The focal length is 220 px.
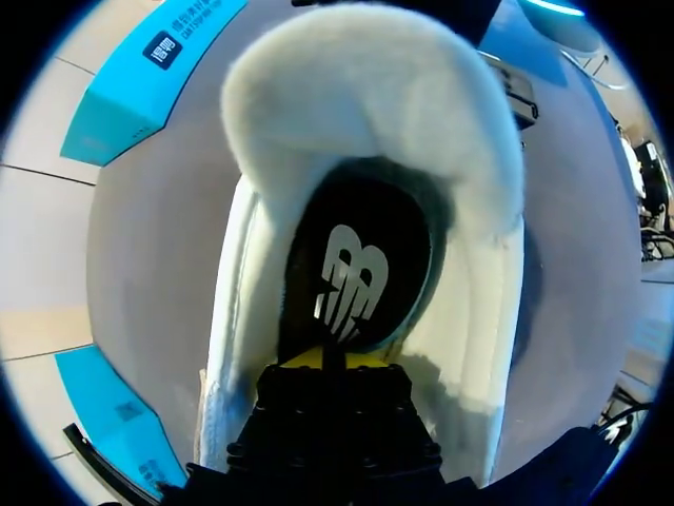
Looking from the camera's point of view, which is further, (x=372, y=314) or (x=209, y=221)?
(x=209, y=221)

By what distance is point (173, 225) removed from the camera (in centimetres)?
16.9

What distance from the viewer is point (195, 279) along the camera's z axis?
0.528 ft

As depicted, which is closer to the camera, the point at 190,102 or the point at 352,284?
the point at 352,284

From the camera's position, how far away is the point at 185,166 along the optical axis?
0.169 metres

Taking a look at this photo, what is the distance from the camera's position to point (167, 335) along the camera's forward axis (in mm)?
171

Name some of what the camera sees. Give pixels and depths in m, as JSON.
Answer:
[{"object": "dark insole", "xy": [358, 265], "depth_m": 0.097}]

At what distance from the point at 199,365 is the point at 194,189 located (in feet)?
0.528

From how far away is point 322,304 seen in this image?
9.9 centimetres

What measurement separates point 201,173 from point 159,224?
2.94 inches

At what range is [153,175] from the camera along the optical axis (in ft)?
0.602

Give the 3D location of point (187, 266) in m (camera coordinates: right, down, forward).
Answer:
(-0.128, 0.007, 0.163)

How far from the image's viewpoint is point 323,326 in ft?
0.331

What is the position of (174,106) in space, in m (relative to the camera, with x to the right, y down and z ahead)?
(-0.215, -0.202, 0.185)

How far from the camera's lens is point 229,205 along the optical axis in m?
0.154

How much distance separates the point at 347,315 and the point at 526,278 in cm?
12.4

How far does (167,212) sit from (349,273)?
19.5cm

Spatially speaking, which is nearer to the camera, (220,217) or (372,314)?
(372,314)
